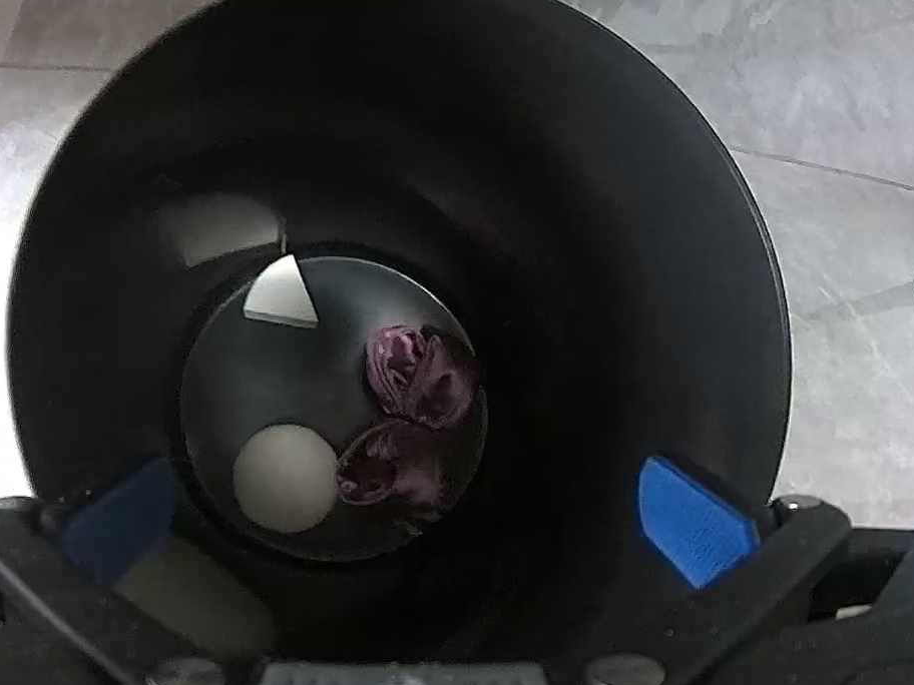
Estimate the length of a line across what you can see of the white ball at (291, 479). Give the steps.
Physical size: about 6.0 cm
Opposite edges: (233, 479), (337, 479)
Apparent size = 337 - 233 = 104 px
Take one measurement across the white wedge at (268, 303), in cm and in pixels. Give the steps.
Physical size: about 4.0 cm
Opposite edges: (243, 313), (306, 289)
Apparent size = sqrt((306 - 243)^2 + (313 - 289)^2) = 67 px
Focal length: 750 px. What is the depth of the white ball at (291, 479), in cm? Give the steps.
Depth = focal length * physical size / apparent size = 750 * 6.0 / 104 = 43.3 cm
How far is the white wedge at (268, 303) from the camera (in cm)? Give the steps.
Depth = focal length * physical size / apparent size = 750 * 4.0 / 67 = 44.8 cm
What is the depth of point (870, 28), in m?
0.63
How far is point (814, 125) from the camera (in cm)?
58.0
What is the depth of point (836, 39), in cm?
61.5
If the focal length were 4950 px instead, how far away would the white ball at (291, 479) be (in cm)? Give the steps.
Depth = focal length * physical size / apparent size = 4950 * 6.0 / 104 = 285.6 cm
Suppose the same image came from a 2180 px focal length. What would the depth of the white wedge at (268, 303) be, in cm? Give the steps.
Depth = focal length * physical size / apparent size = 2180 * 4.0 / 67 = 130.1 cm
